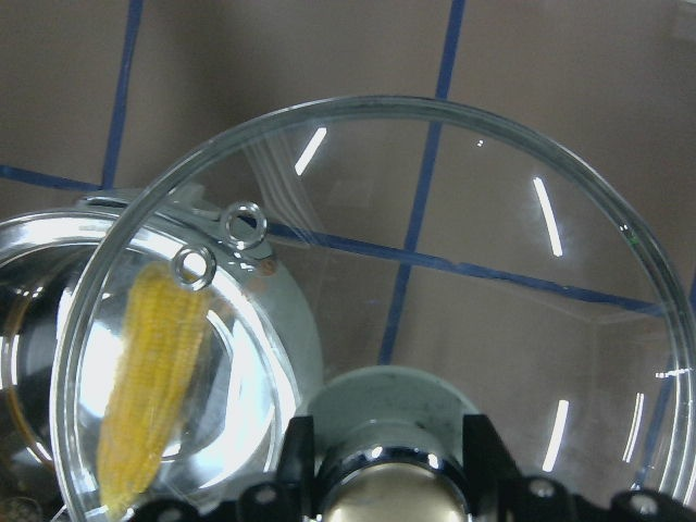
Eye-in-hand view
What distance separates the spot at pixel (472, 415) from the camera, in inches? 6.0 inches
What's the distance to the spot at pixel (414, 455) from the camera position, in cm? 13.1 centimetres
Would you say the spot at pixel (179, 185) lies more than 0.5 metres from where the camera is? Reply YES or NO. NO
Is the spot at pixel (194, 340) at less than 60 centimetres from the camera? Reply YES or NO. YES
